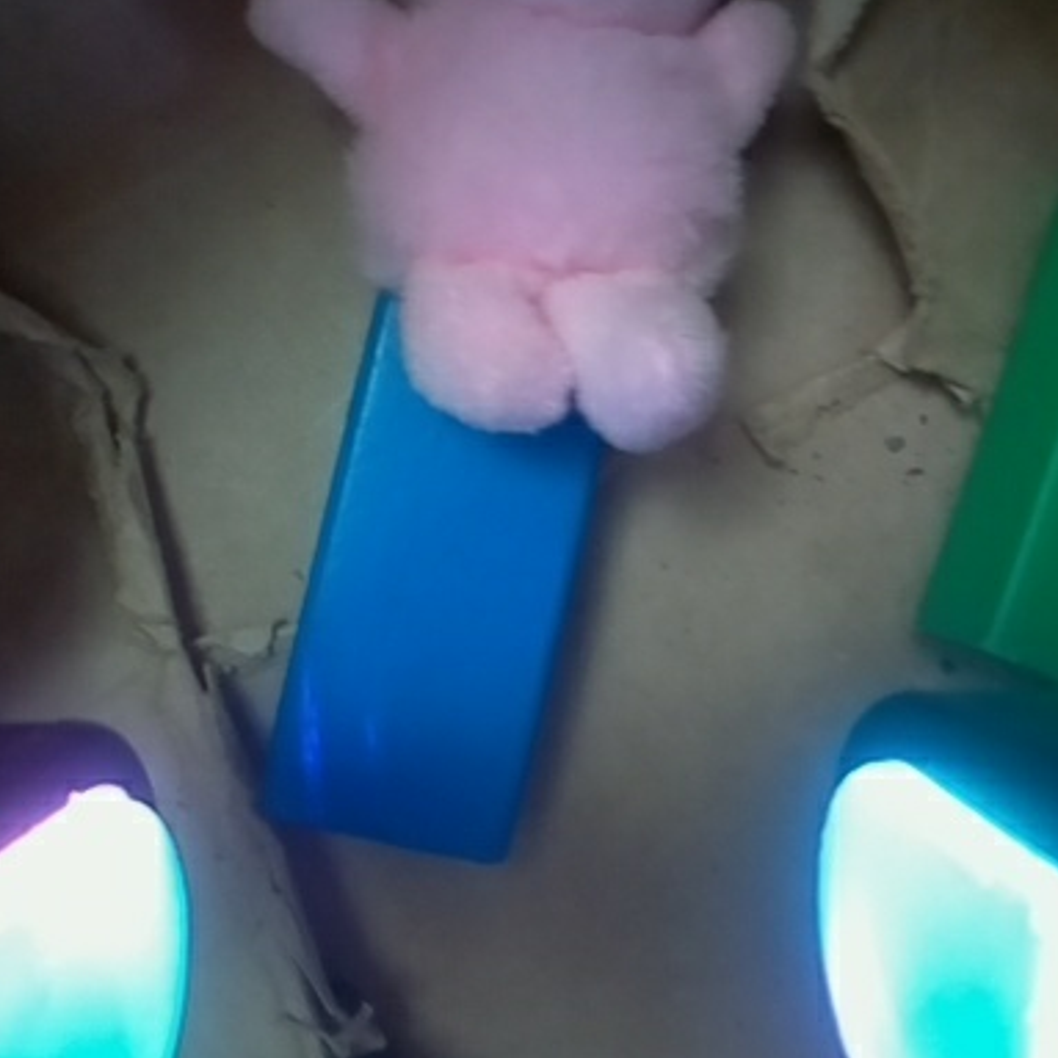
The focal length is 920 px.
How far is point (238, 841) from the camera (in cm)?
11.5
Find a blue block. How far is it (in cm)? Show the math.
Position in the image: (457, 529)
Edges: (318, 556), (568, 615)
Size in pixels = sqrt((568 - 318)**2 + (615 - 556)**2) = 257 px
Physical size ~ 2.9 cm
Distance = focal length * physical size / size in pixels = 920 * 2.9 / 257 = 10.4 cm
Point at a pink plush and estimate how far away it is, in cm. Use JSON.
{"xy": [553, 103], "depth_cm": 8.8}
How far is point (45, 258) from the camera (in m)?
0.120
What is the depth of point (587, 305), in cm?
8.7
